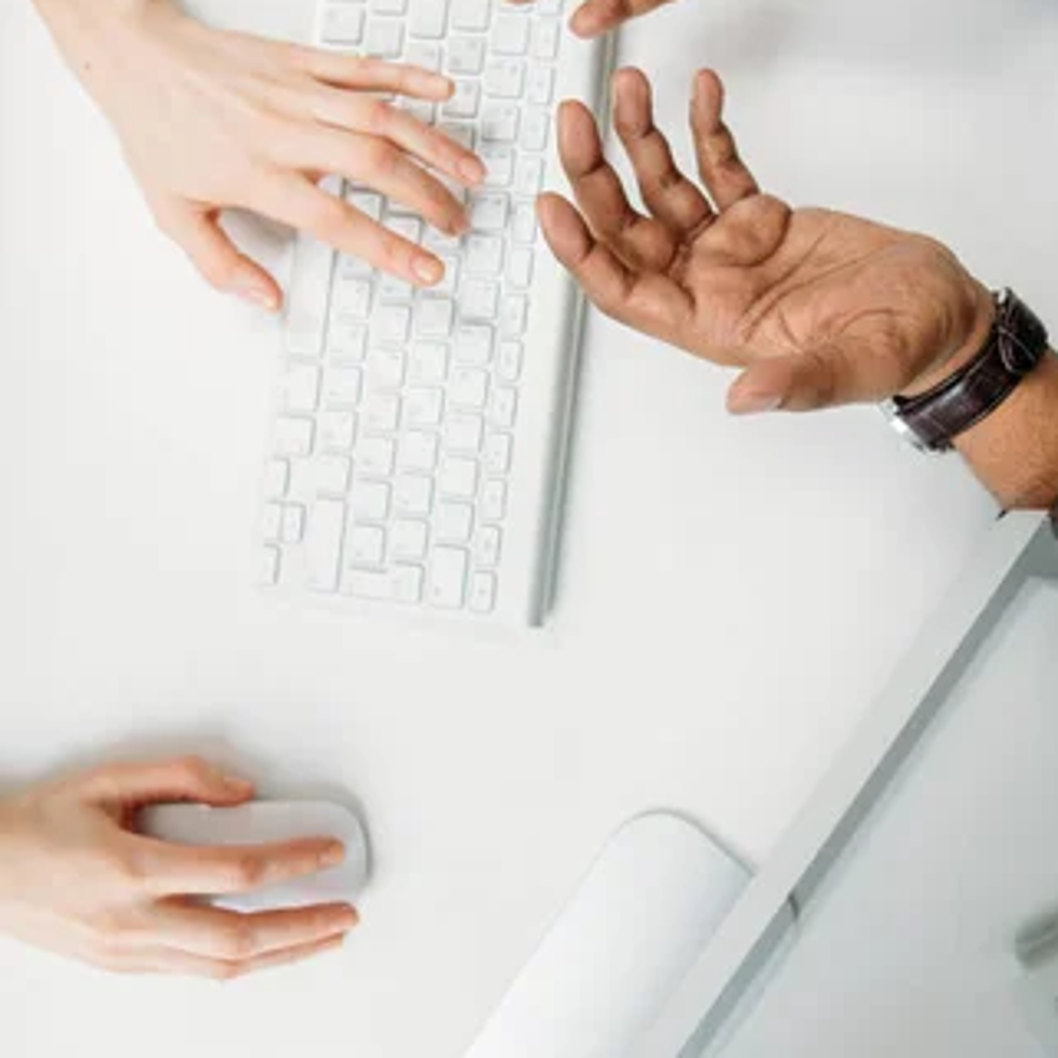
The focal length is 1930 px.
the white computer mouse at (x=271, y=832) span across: 1.9 in
